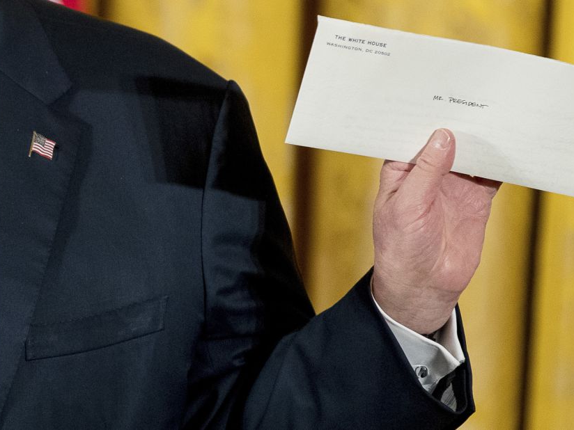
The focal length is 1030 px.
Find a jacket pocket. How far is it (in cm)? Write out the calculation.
Pixel: (95, 330)
Edge pixels: (26, 348), (164, 313)
Size in the image = √((164 - 26)² + (348 - 313)²) = 142 px
Actual size ≈ 11.6 cm
Depth = focal length · actual size / size in the image = 1030 · 11.6 / 142 = 84.1 cm
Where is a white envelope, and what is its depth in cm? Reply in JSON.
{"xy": [458, 99], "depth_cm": 77.0}
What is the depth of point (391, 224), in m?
0.832
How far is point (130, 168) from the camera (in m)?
0.883
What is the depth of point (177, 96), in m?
0.936
